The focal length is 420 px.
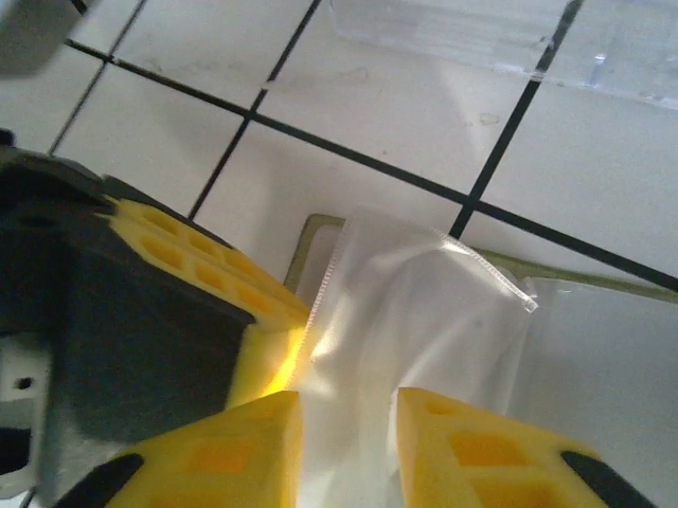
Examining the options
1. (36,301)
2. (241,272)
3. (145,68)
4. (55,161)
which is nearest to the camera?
(36,301)

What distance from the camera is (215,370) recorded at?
86mm

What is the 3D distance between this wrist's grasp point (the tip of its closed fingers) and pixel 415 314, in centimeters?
4.5

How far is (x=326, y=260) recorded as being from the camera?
0.493 feet

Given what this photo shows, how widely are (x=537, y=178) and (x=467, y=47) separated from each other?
57 mm

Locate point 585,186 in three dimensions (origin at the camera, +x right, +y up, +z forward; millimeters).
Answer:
(77, 22, 129)

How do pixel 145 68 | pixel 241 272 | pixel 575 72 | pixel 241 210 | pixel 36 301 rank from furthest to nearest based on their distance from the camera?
pixel 145 68
pixel 241 210
pixel 575 72
pixel 241 272
pixel 36 301

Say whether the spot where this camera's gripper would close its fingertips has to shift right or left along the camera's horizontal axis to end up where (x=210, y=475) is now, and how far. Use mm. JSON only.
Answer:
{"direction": "left", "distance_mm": 20}

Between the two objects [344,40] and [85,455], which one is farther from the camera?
[344,40]

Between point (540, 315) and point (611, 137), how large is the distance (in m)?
0.063

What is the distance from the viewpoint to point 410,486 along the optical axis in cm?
7.9

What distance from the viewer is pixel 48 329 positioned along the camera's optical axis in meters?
0.077

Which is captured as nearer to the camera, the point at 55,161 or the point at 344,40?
the point at 55,161

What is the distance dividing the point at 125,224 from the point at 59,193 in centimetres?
1.5

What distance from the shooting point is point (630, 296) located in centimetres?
11.8

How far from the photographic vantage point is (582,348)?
0.378 ft

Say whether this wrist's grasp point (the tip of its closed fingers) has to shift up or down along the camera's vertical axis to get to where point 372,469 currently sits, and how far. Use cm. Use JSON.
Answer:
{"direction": "down", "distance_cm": 3.0}

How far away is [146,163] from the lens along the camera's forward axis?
0.619ft

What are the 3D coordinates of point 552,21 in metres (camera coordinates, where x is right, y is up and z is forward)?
(0.075, 0.083, 0.144)

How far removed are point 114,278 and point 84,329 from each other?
0.036 feet

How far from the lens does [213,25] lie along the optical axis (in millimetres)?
196

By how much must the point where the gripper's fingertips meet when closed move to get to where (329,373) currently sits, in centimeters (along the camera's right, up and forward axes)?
(-0.5, -0.4, 4.6)

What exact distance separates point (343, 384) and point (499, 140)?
0.319 feet

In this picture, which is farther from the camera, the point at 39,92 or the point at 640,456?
the point at 39,92

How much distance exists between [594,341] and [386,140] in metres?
0.094

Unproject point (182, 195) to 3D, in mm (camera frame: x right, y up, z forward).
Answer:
(-66, 27, 178)

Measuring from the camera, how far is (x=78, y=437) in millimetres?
81
